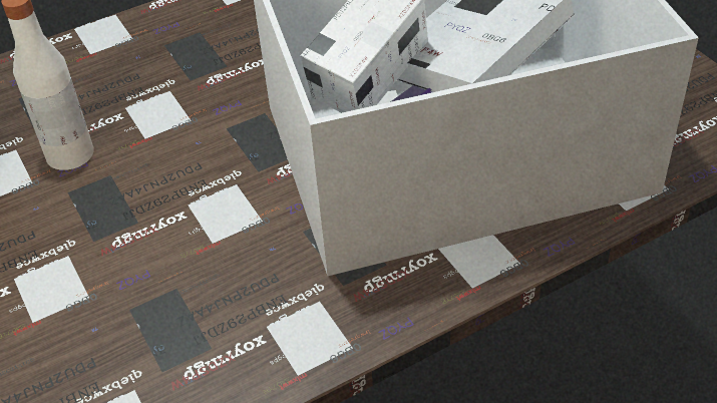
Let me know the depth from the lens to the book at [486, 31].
Approximately 43.6 inches

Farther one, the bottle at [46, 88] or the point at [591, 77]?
The bottle at [46, 88]

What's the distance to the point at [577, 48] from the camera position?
Approximately 50.1 inches

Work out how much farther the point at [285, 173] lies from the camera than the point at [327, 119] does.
Approximately 10.6 inches

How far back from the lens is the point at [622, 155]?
Approximately 42.7 inches

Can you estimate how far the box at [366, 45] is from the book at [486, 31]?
Approximately 6.2 inches

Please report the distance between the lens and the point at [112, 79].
Approximately 53.2 inches

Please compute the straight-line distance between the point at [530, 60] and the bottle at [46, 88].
Approximately 24.4 inches

